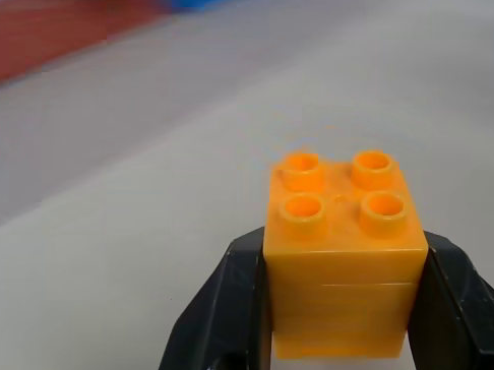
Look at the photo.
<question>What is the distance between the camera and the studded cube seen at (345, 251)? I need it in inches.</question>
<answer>Roughly 3.0 in.</answer>
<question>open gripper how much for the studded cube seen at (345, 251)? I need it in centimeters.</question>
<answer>Just about 3.0 cm.</answer>
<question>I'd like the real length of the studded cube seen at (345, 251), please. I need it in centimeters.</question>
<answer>4.5 cm end to end.</answer>
